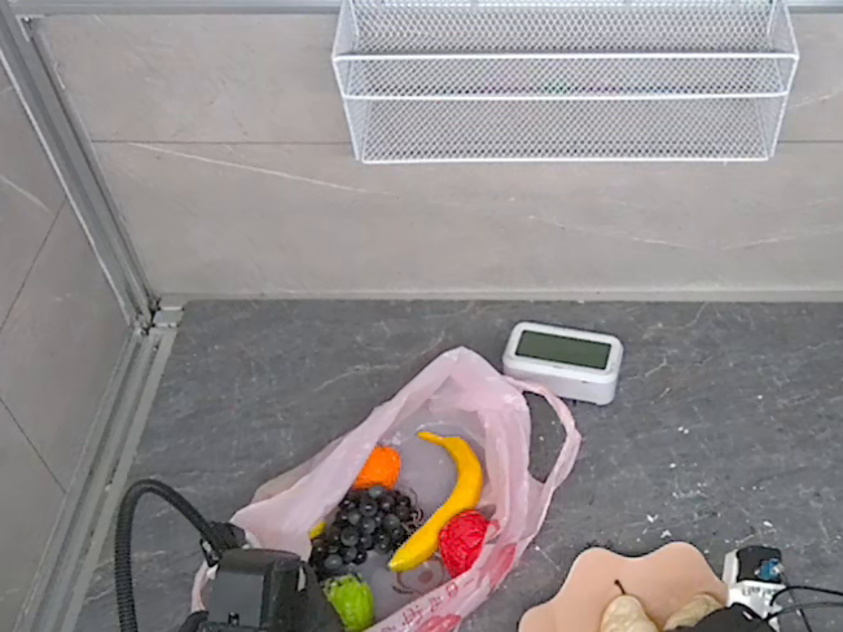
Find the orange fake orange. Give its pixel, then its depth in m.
(382, 469), 1.006 m
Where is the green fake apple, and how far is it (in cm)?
(354, 600), 89.5 cm
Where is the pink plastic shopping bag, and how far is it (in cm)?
(519, 443), 94.9 cm
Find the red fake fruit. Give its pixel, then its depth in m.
(459, 536), 0.933 m
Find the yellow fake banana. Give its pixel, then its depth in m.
(459, 503), 1.000 m
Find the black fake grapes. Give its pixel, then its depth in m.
(365, 523), 0.960 m
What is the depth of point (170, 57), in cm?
101.1
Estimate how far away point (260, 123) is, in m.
1.06
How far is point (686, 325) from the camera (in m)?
1.21
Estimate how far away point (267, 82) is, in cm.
103.0
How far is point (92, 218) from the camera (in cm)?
112.0
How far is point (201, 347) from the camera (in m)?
1.18
